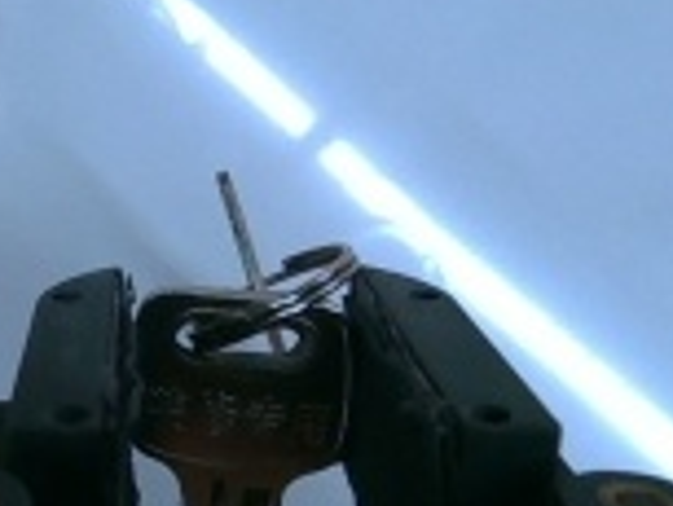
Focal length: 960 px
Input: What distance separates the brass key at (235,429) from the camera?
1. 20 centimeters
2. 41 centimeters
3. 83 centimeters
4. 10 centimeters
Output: 4
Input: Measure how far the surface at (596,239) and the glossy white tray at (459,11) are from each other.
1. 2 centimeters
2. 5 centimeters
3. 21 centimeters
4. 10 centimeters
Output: 2
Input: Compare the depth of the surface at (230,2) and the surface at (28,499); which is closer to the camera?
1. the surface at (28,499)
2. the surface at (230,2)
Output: 1
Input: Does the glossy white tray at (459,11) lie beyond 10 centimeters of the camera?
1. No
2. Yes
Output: 2
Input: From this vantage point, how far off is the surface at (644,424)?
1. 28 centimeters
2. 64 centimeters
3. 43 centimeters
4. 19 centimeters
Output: 4
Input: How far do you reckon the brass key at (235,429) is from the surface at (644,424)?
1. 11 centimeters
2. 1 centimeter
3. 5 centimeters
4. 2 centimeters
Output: 1
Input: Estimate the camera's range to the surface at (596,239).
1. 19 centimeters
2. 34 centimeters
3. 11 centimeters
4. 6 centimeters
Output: 1
